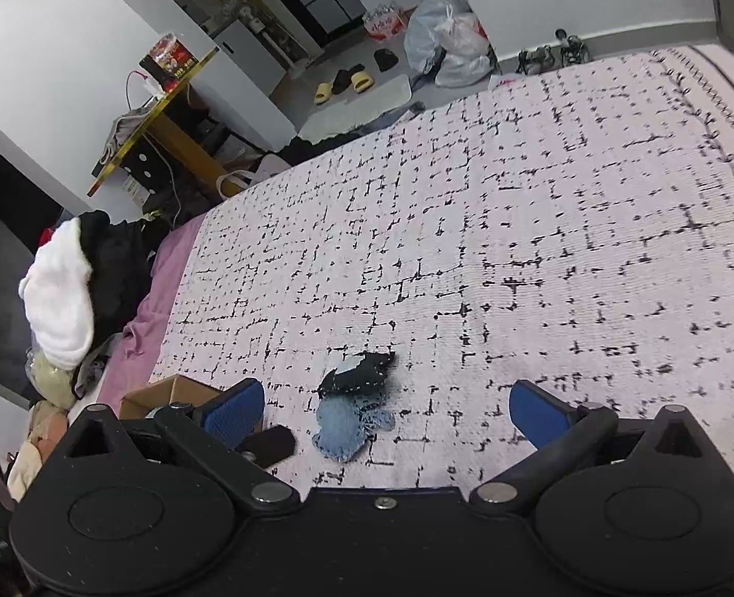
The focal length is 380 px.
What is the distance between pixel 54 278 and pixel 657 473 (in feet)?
3.30

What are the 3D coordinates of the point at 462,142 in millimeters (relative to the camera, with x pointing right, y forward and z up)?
(105, 391, 173)

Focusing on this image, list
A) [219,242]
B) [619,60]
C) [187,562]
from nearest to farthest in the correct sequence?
[187,562], [619,60], [219,242]

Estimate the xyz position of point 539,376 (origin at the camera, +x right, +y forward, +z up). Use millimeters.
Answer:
(110, 227, -51)

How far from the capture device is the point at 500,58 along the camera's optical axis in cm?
113.1

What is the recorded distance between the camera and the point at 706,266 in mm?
183

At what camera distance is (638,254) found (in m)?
0.22

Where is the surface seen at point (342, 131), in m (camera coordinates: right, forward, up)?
(-0.114, 1.592, 0.741)

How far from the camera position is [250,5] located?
232.7 centimetres

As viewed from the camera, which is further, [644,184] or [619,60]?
[619,60]

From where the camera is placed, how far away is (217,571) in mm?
39

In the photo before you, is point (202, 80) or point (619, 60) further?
point (202, 80)

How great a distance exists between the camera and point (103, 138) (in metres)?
1.36

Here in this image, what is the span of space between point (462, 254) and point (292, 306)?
0.643ft

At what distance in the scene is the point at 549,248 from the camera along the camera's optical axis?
0.887 ft

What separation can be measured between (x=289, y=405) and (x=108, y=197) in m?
1.67

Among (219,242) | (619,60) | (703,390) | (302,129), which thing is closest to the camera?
(703,390)

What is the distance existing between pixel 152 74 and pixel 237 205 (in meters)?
0.50

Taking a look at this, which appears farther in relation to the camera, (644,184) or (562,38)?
(562,38)

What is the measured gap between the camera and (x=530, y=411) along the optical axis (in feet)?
0.35

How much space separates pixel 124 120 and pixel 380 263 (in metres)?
0.85

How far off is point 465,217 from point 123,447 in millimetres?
321

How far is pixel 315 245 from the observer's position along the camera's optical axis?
458 millimetres
